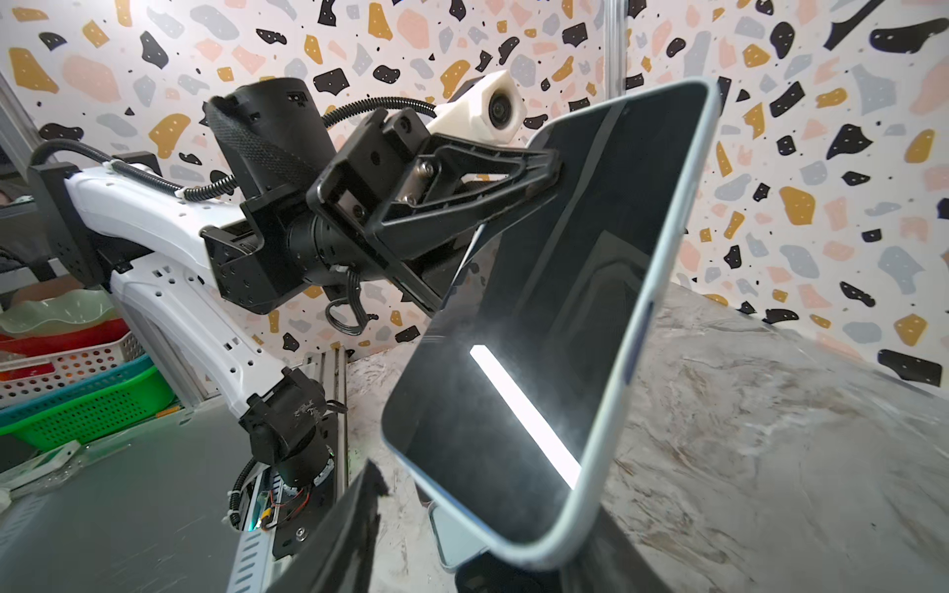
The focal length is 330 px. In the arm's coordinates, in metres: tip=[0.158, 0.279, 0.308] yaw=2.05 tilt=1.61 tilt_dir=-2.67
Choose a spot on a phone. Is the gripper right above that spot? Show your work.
Phone: at (505, 410)
Going straight down, the gripper lands at: (464, 483)
Error right in the image ~ 0.015 m
Error up in the image ~ 0.002 m
Image right, in the arm's axes = (cos(yaw), sin(yaw)) = (cos(2.05), sin(2.05)) = (-0.461, 0.887)
Image up, in the arm's axes = (-sin(yaw), cos(yaw)) = (-0.887, -0.461)
Move = error right * image right + error up * image up = 0.015 * (-0.461, 0.887) + 0.002 * (-0.887, -0.461) = (-0.009, 0.012) m
Target = tip + move = (0.158, 0.279) + (-0.009, 0.012) = (0.149, 0.291) m
Distance to move = sqrt((-0.009)**2 + 0.012**2) = 0.015 m
Lined up (within 0.02 m)? 0.015 < 0.02, so yes
